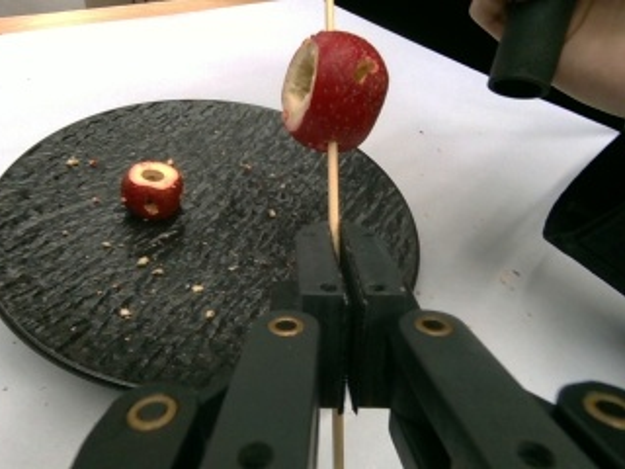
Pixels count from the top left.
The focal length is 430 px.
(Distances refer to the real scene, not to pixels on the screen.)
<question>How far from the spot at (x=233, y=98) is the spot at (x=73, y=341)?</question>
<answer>It's about 24.2 cm.</answer>
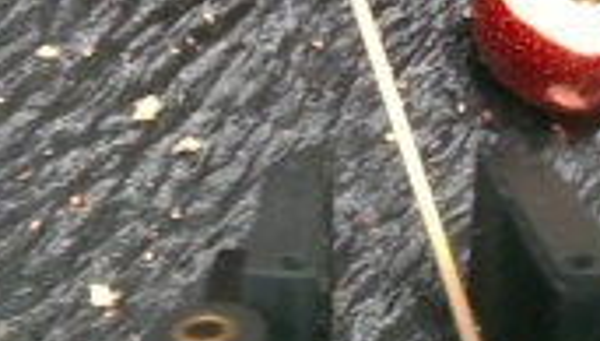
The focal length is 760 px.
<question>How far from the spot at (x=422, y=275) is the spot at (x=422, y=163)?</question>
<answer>It's about 1.9 cm.</answer>
